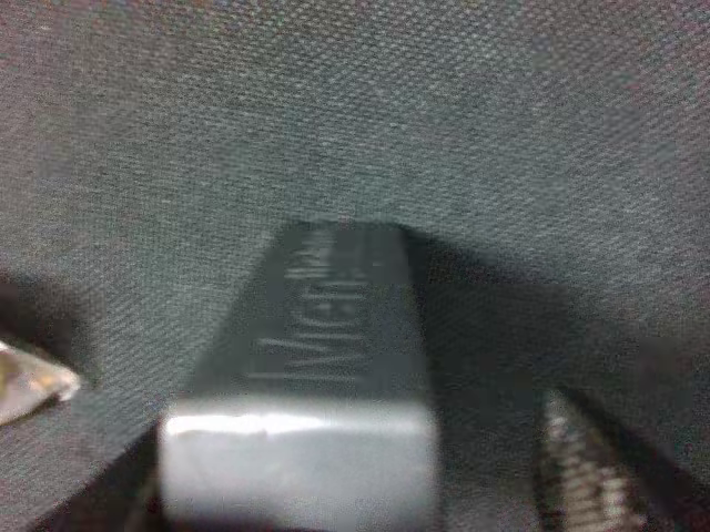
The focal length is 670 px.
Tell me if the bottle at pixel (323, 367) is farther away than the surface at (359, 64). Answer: No
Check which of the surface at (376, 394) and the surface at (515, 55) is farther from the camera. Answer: surface at (515, 55)
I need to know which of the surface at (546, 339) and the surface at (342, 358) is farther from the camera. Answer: surface at (546, 339)
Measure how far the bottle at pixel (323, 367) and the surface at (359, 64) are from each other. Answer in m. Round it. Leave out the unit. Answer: 0.10
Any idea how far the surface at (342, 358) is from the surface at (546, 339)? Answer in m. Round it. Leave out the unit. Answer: 0.10
